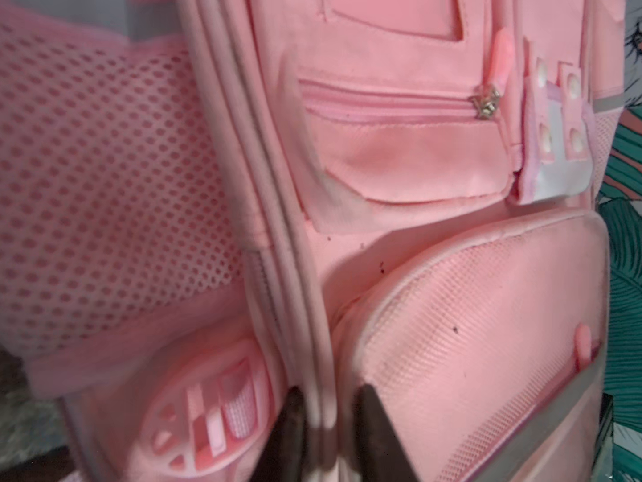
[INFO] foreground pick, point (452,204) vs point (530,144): point (452,204)
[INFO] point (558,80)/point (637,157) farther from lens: point (637,157)
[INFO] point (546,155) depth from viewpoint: 0.159 m
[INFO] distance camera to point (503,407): 0.142 m
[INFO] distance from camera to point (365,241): 0.101 m
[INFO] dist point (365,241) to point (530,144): 0.110 m
